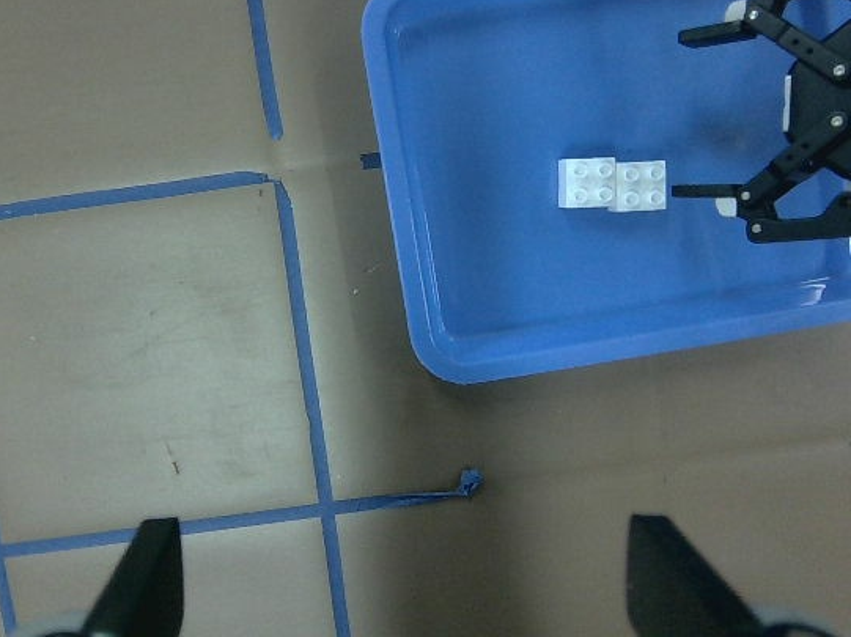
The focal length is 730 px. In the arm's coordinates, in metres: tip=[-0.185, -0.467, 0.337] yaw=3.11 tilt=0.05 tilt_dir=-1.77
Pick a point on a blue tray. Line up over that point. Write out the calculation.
Blue tray: pixel (513, 63)
Spot straight below the gripper: (369, 314)
Gap right in the image ≈ 0.099 m
Gap up in the image ≈ 0.169 m
Image right, in the arm's axes = (cos(yaw), sin(yaw)) = (cos(3.11), sin(3.11)) = (-1.000, 0.032)
Image up, in the arm's axes = (-sin(yaw), cos(yaw)) = (-0.032, -1.000)
Move = gap right × image right + gap up × image up = 0.099 × (-1.000, 0.032) + 0.169 × (-0.032, -1.000) = (-0.104, -0.166) m
Goal = tip + move = (-0.185, -0.467) + (-0.104, -0.166) = (-0.289, -0.633) m
Distance to move = √((-0.104)² + (-0.166)²) = 0.196 m
Already lined up (within 0.02 m)? 0.196 ≥ 0.02, so no
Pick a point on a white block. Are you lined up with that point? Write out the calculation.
White block: pixel (587, 181)
Spot straight below the gripper: (369, 314)
Gap right in the image ≈ 0.143 m
Gap up in the image ≈ 0.089 m
Image right, in the arm's axes = (cos(yaw), sin(yaw)) = (cos(3.11), sin(3.11)) = (-1.000, 0.032)
Image up, in the arm's axes = (-sin(yaw), cos(yaw)) = (-0.032, -1.000)
Move = gap right × image right + gap up × image up = 0.143 × (-1.000, 0.032) + 0.089 × (-0.032, -1.000) = (-0.146, -0.084) m
Goal = tip + move = (-0.185, -0.467) + (-0.146, -0.084) = (-0.331, -0.551) m
Distance to move = √((-0.146)² + (-0.084)²) = 0.168 m
Lined up (within 0.02 m)? 0.168 ≥ 0.02, so no
